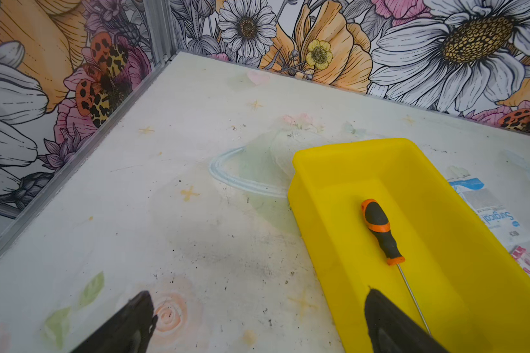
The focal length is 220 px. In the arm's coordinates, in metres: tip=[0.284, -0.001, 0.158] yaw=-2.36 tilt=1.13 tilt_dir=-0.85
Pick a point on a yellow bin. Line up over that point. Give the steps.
Yellow bin: pixel (493, 319)
Where the gripper would land: (240, 337)
Error right in the picture ~ 0.259 m
Error up in the picture ~ 0.012 m
Picture right, in the arm's axes = (cos(yaw), sin(yaw)) = (cos(-2.36), sin(-2.36)) = (-0.710, -0.704)
Picture up, in the arm's axes = (-sin(yaw), cos(yaw)) = (0.704, -0.710)
Move = error right * picture right + error up * picture up = 0.259 * (-0.710, -0.704) + 0.012 * (0.704, -0.710) = (-0.175, -0.191) m
Goal = tip + move = (0.284, -0.001) + (-0.175, -0.191) = (0.109, -0.192) m
Distance to move = sqrt((-0.175)**2 + (-0.191)**2) = 0.259 m
Lined up before the move (within 0.02 m)? 0.259 >= 0.02, so no
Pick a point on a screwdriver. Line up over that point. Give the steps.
Screwdriver: pixel (375, 218)
Where the gripper would land: (240, 337)
Error right in the picture ~ 0.163 m
Error up in the picture ~ 0.114 m
Picture right, in the arm's axes = (cos(yaw), sin(yaw)) = (cos(-2.36), sin(-2.36)) = (-0.710, -0.704)
Picture up, in the arm's axes = (-sin(yaw), cos(yaw)) = (0.704, -0.710)
Move = error right * picture right + error up * picture up = 0.163 * (-0.710, -0.704) + 0.114 * (0.704, -0.710) = (-0.035, -0.196) m
Goal = tip + move = (0.284, -0.001) + (-0.035, -0.196) = (0.249, -0.197) m
Distance to move = sqrt((-0.035)**2 + (-0.196)**2) = 0.199 m
Lined up before the move (within 0.02 m)? 0.199 >= 0.02, so no
